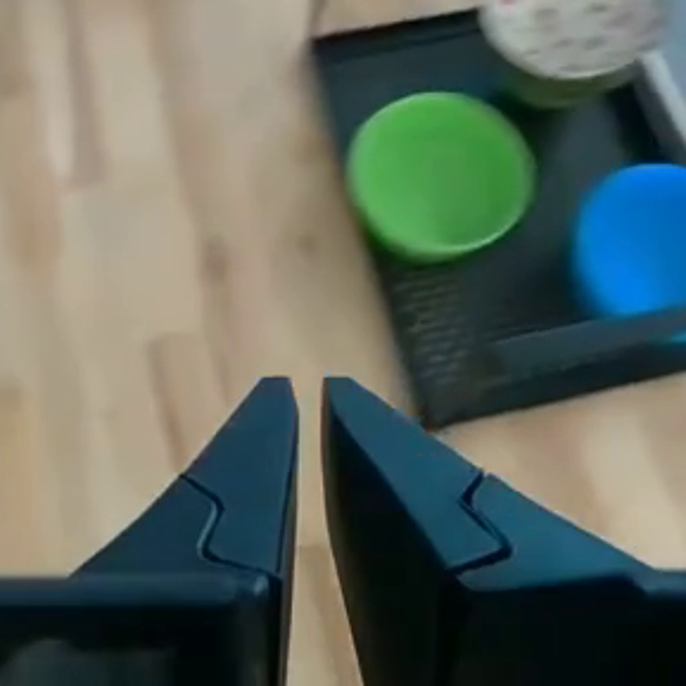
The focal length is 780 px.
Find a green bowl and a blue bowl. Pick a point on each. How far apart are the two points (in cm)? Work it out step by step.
Green bowl: pixel (440, 160), depth ≈ 56.7 cm
Blue bowl: pixel (668, 252), depth ≈ 53.1 cm
Difference across the image ≈ 16.4 cm
Depth difference = 56.7 - 53.1 = 3.6 cm
Total distance = √(difference across the image² + depth difference²) = √(16.4² + 3.6²) = 16.8 cm
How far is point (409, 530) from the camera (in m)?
0.069
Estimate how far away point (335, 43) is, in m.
0.620
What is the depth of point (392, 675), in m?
0.077
